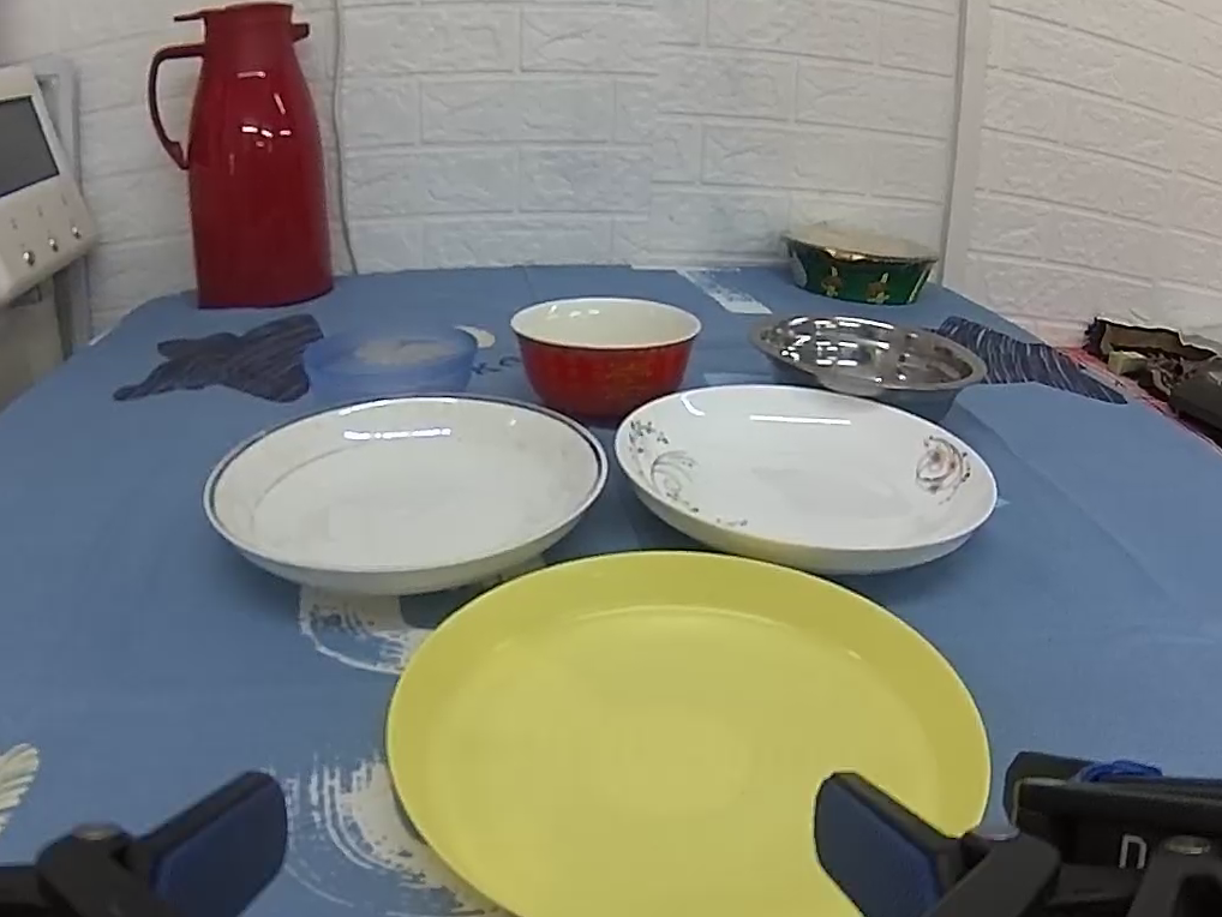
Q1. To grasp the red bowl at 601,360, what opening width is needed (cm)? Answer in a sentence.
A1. The red bowl at 601,360 is roughly 9.1 centimeters across.

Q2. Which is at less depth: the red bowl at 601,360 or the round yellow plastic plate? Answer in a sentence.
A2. Of the red bowl at 601,360 and the round yellow plastic plate, nearest the camera position is the round yellow plastic plate.

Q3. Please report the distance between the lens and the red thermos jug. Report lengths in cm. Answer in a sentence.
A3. Measured from the camera, the red thermos jug is 71.6 centimeters away.

